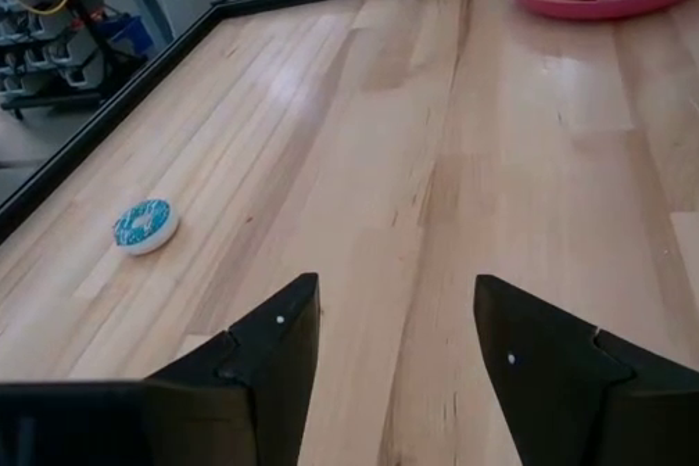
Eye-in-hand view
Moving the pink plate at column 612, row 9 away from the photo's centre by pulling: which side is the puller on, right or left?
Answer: Right.
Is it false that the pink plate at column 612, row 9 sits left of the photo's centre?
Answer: Yes.
